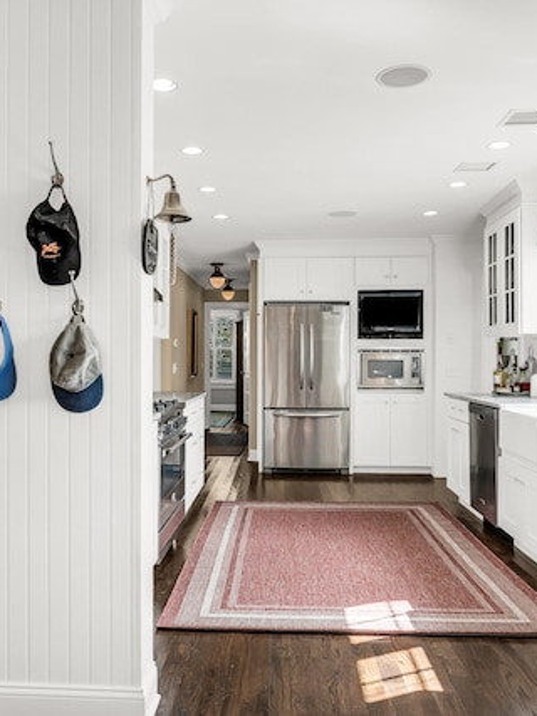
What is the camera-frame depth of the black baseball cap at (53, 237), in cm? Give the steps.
Opposite edges: (46, 198), (63, 286)
Actual span across the line of sight ≈ 27.5 cm
Apparent span = √((63 − 46)² + (286 − 198)²) = 90 px
Focal length ≈ 610 px
Distance from the camera = focal length × actual span ÷ apparent span = 610 × 27.5 ÷ 90 = 186.4 cm
